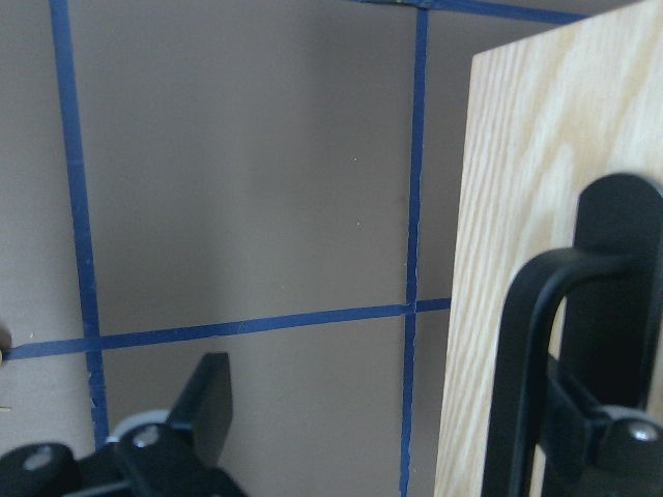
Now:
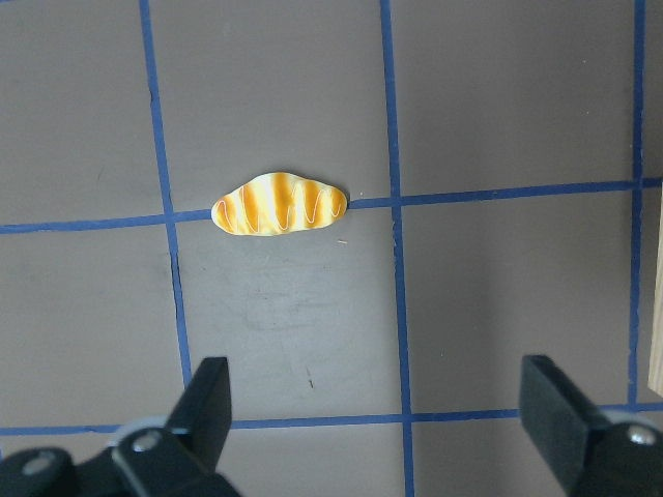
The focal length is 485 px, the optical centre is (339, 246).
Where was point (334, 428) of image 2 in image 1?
out of view
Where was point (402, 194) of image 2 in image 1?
[102, 333]
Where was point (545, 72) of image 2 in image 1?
[305, 170]
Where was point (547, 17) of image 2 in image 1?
[307, 97]
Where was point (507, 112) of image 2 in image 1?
[255, 220]
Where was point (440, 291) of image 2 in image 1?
hidden
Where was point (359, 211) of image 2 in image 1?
[30, 362]
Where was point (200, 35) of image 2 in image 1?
out of view
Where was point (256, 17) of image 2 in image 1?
out of view
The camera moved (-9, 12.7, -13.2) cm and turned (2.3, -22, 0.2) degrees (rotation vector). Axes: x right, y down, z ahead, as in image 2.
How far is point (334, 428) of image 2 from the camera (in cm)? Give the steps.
In image 1: out of view, so can't triangulate
Depth ≈ 53.8 cm
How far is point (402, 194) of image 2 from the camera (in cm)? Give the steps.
In image 1: (102, 333)
Lens distortion: small
With the camera's turn undone = (102, 333) rotated by (-2.3, 22, -0.2) degrees = (304, 344)
Shift in y = 344 − 194 = 150 px
Pixels from centre = 344 − 246 = 98 px
Depth = (focal length × move down − pixels from centre × move ahead) / shift = (485 × 12.7 − 98 × (-13.2)) / 150 = (6159.5 − (-1293.6)) / 150 = 7453.1 / 150 = 49.7 cm
